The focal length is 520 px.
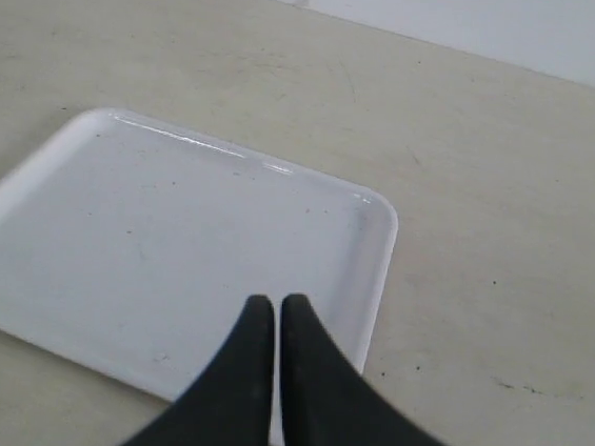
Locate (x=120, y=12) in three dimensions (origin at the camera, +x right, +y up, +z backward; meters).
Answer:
(-0.188, 0.224, -0.537)

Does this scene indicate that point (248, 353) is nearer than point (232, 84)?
Yes

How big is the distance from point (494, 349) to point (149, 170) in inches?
10.29

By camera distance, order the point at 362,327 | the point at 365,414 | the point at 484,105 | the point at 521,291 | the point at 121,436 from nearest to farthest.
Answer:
the point at 365,414 → the point at 121,436 → the point at 362,327 → the point at 521,291 → the point at 484,105

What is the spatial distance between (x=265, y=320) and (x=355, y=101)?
0.407 m

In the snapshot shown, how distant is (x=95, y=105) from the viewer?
425 mm

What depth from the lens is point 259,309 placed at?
107mm

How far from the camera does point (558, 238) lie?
0.392 metres

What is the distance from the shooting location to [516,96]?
527 millimetres

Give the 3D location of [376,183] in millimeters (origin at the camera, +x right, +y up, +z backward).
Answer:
(62, 31, -407)

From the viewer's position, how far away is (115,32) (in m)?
0.508

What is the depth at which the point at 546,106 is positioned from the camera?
20.46 inches

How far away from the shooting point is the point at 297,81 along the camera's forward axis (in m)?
0.493

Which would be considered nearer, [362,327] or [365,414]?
[365,414]

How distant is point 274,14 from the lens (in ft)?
1.905

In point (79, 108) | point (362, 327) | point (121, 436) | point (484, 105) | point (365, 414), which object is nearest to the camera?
point (365, 414)

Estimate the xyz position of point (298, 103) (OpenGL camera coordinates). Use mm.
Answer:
(1, 109, -467)

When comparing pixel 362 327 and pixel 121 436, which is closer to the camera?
pixel 121 436

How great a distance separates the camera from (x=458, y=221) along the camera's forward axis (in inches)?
15.36

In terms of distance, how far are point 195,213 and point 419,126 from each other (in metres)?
0.226

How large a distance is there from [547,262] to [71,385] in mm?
313

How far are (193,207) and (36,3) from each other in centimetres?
33.6

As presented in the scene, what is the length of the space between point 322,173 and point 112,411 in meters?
0.224
